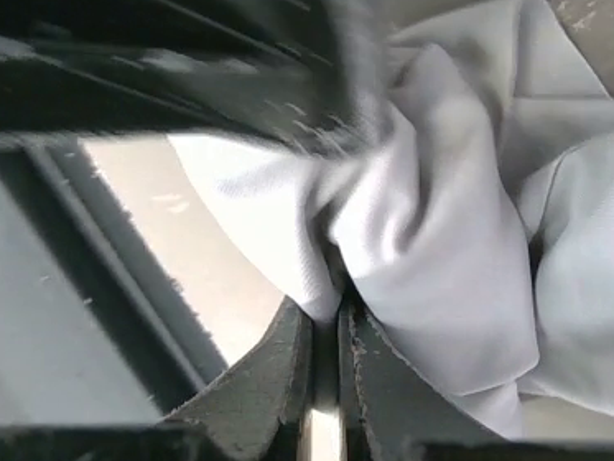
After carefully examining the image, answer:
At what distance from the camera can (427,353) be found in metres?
0.119

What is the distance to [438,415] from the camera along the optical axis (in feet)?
0.262

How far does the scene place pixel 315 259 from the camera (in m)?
0.119

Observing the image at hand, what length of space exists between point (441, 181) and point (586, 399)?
2.07 inches

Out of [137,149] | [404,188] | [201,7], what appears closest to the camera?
[201,7]

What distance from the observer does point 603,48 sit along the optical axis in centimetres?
10.6

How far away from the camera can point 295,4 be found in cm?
6.8

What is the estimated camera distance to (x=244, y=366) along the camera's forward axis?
99 millimetres

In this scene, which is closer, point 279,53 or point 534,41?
point 279,53

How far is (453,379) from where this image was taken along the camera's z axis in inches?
4.76

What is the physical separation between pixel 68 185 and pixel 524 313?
0.486 feet

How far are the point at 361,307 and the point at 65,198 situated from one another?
4.78 inches

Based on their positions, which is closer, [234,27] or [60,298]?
[234,27]

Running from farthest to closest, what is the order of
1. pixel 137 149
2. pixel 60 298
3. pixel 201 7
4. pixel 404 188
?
pixel 60 298 → pixel 137 149 → pixel 404 188 → pixel 201 7

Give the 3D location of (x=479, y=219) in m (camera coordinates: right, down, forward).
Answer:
(0.030, -0.002, 0.110)

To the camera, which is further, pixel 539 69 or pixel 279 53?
pixel 539 69

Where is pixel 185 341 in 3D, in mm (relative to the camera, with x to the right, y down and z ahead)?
(-39, 35, 209)

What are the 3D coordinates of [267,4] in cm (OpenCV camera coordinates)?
(-0.4, -2.4, 6.8)

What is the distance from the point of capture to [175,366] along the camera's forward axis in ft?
0.706

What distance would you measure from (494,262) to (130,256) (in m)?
0.127

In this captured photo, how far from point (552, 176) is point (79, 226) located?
15.3cm

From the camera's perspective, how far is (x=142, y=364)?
0.214 metres
